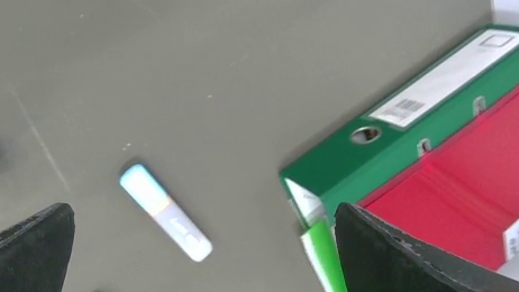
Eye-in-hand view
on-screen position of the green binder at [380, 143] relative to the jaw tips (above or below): Above.
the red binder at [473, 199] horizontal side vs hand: Right.
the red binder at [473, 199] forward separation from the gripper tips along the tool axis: 19 cm.
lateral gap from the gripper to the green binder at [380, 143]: Right 16 cm.
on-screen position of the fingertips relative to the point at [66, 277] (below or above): Above.
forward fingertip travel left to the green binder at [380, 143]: 19 cm.
